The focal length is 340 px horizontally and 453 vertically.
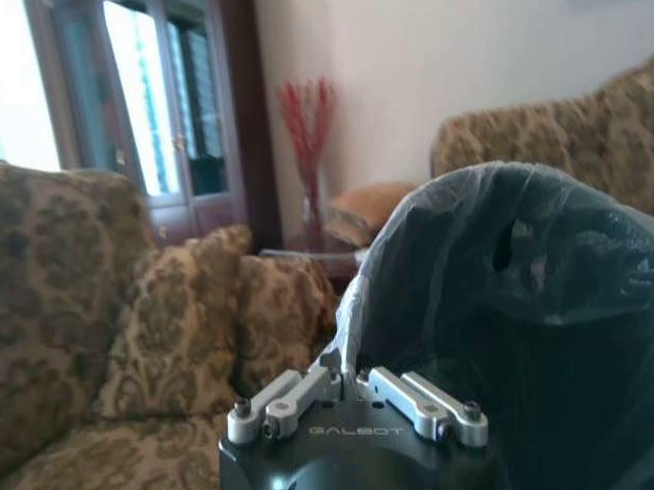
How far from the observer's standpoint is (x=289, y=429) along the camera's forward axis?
132mm

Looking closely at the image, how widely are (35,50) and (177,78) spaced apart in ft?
4.22

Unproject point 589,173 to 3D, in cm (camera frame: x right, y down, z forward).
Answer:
(119.3, -24.4, 154.9)

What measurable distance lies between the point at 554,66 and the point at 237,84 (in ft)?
5.94

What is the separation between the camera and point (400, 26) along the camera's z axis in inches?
81.58

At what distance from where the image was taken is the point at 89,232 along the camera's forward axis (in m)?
1.04

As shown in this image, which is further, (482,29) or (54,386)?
(482,29)

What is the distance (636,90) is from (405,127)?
42.75 inches

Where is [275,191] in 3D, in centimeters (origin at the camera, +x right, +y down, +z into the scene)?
(-38.3, -29.6, 250.7)

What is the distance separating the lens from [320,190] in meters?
2.42

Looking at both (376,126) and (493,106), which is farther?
(376,126)

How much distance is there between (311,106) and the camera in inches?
88.90

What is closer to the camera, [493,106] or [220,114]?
[493,106]

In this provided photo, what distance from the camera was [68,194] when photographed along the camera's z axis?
102.0 cm

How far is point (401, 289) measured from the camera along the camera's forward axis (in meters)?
0.25

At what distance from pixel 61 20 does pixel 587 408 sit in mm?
3471

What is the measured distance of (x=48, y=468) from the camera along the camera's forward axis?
77.1 cm
